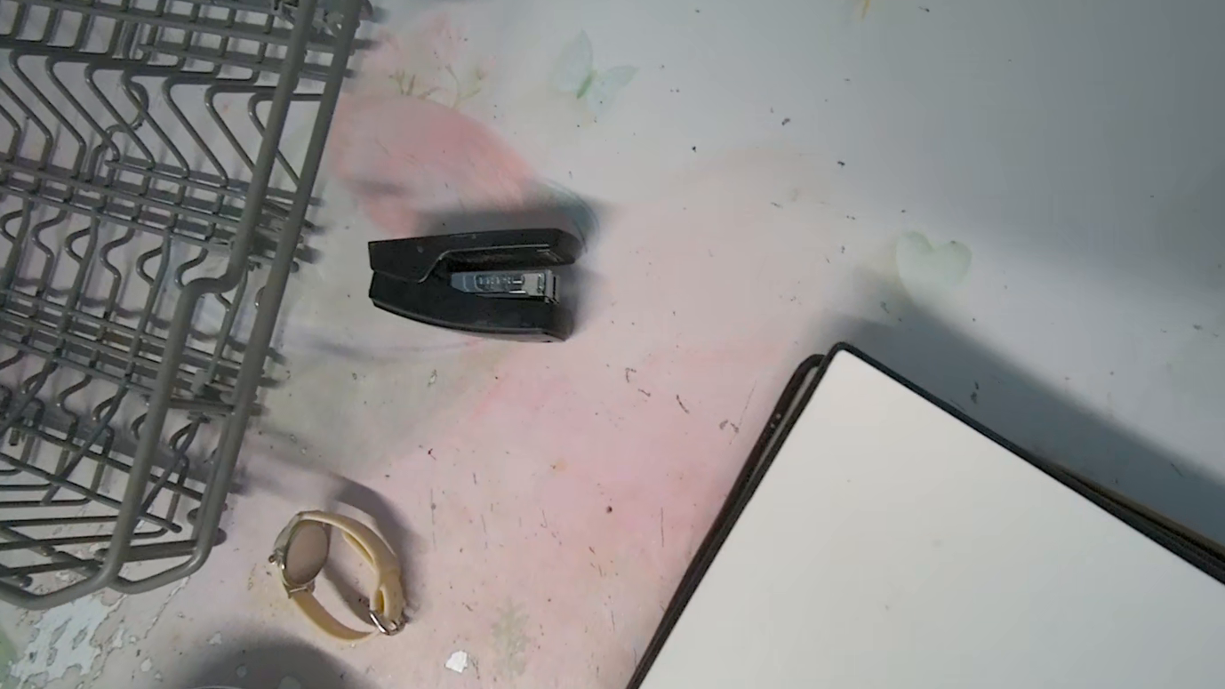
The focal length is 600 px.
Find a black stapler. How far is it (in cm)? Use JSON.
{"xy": [473, 286], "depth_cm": 29.4}
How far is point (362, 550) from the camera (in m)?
0.296
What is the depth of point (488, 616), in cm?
30.0
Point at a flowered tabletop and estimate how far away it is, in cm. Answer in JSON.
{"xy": [852, 131], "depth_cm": 28.9}
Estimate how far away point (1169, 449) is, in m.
0.255
